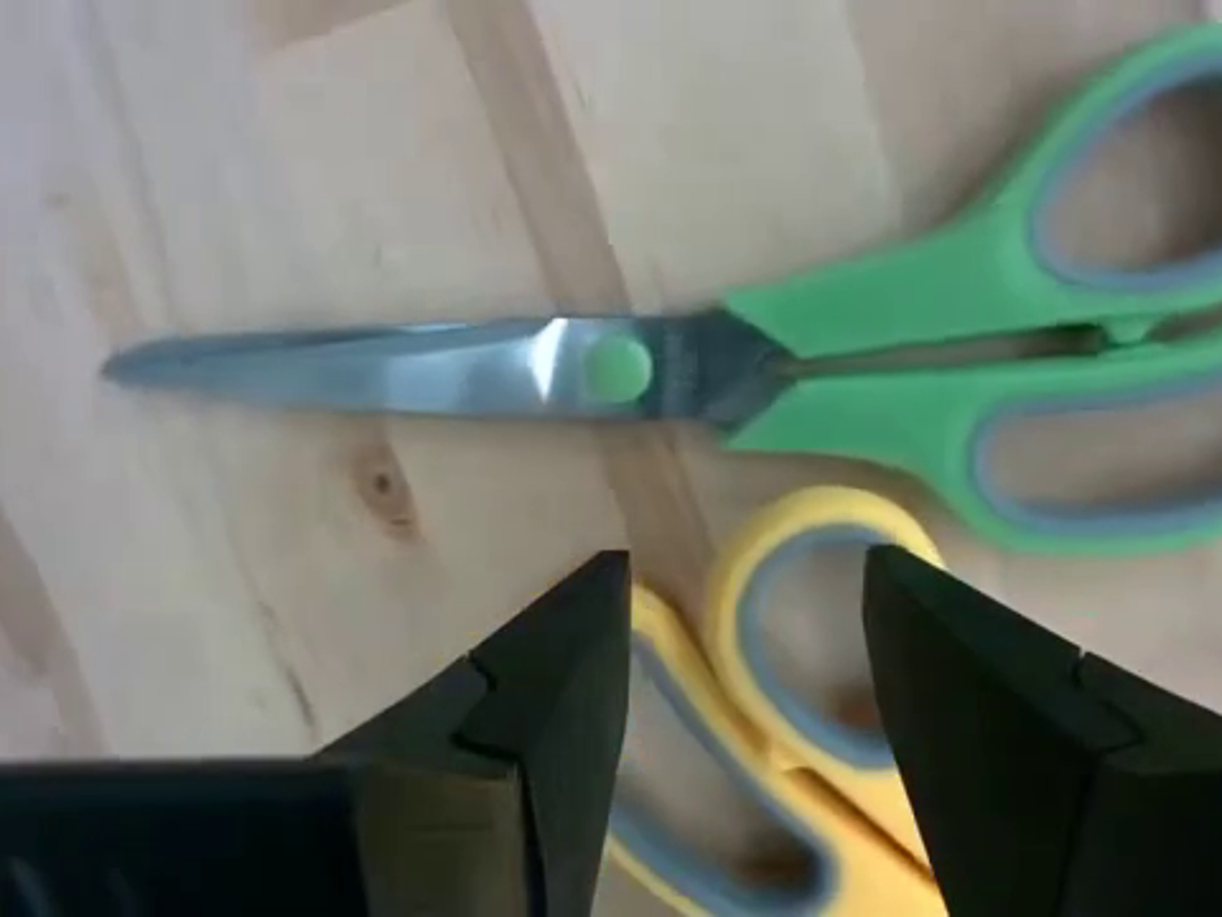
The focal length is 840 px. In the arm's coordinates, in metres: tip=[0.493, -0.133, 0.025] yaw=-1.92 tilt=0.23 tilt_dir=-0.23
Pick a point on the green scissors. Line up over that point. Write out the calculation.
Green scissors: at (879, 301)
Going straight down, the gripper lands at: (757, 552)
Gap right in the picture: about 0.018 m
Gap up in the picture: about 0.039 m
Picture right, in the arm's axes = (cos(yaw), sin(yaw)) = (cos(-1.92), sin(-1.92)) = (-0.342, -0.940)
Picture up, in the arm's axes = (-sin(yaw), cos(yaw)) = (0.940, -0.342)
Move = gap right * picture right + gap up * picture up = 0.018 * (-0.342, -0.940) + 0.039 * (0.940, -0.342) = (0.031, -0.030) m
New position = tip + move = (0.493, -0.133) + (0.031, -0.030) = (0.524, -0.163) m
Distance to move = sqrt(0.031^2 + (-0.030)^2) = 0.043 m
Already lined up (within 0.02 m)? 0.043 >= 0.02, so no
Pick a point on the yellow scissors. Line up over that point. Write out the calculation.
Yellow scissors: at (780, 689)
Going straight down, the gripper lands at: (757, 552)
Gap right in the picture: about 0.004 m
Gap up in the picture: about -0.023 m
Picture right, in the arm's axes = (cos(yaw), sin(yaw)) = (cos(-1.92), sin(-1.92)) = (-0.342, -0.940)
Picture up, in the arm's axes = (-sin(yaw), cos(yaw)) = (0.940, -0.342)
Move = gap right * picture right + gap up * picture up = 0.004 * (-0.342, -0.940) + (-0.023) * (0.940, -0.342) = (-0.023, 0.004) m
New position = tip + move = (0.493, -0.133) + (-0.023, 0.004) = (0.470, -0.129) m
Distance to move = sqrt((-0.023)^2 + 0.004^2) = 0.023 m
Already lined up (within 0.02 m)? 0.023 >= 0.02, so no
